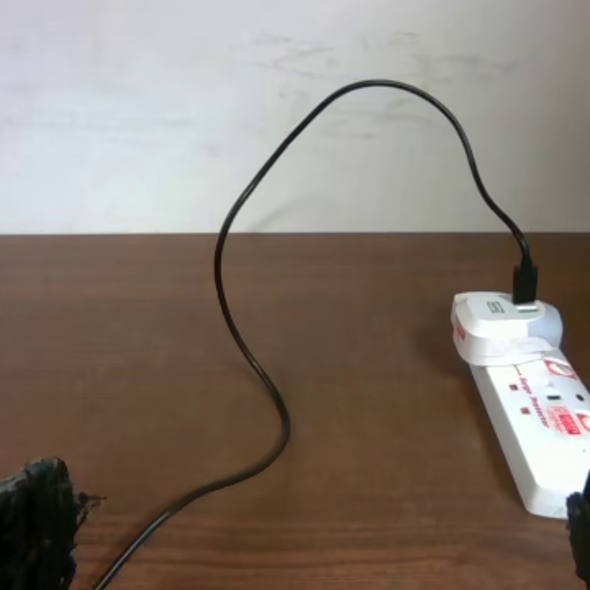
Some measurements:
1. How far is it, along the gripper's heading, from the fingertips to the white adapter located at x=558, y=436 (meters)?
About 0.168m along the axis.
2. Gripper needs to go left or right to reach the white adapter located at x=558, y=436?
The white adapter located at x=558, y=436? right.
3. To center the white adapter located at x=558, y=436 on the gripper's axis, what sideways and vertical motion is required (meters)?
Move 0.128m to the right and 0.127m down.
